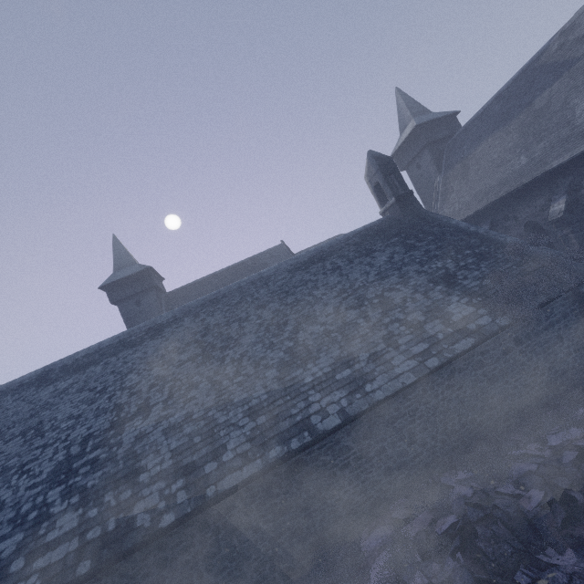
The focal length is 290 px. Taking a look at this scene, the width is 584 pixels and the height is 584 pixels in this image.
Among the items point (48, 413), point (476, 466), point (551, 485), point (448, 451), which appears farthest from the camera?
point (48, 413)

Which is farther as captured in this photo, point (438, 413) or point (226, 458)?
point (438, 413)

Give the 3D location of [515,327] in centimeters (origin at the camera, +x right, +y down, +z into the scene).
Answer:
(759, 120, 994)

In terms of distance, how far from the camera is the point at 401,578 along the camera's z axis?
615 cm

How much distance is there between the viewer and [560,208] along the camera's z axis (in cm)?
1370

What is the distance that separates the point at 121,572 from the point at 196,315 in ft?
29.4

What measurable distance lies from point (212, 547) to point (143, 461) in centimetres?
306

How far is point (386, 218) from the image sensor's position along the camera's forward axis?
1697 cm

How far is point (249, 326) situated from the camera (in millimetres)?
12375

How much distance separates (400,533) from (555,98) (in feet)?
65.4

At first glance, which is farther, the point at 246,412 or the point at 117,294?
the point at 117,294

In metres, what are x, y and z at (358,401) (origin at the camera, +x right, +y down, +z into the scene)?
(1.97, 3.25, 8.71)

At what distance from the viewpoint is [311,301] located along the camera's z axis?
12.7 metres

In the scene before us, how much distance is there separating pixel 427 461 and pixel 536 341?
5.59 metres

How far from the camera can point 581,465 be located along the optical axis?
6.09m

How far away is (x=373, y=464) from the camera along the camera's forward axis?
27.7 feet

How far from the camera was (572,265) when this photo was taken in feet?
35.8

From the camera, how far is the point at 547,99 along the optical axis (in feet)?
48.6

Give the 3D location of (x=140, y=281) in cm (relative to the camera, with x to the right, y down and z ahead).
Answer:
(-1285, -89, 2484)

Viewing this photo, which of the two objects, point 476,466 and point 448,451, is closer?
point 476,466

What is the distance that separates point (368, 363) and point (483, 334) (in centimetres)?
387

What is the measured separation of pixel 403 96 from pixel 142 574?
32666 mm

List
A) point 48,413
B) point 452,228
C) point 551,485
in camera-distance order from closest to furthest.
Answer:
1. point 551,485
2. point 48,413
3. point 452,228
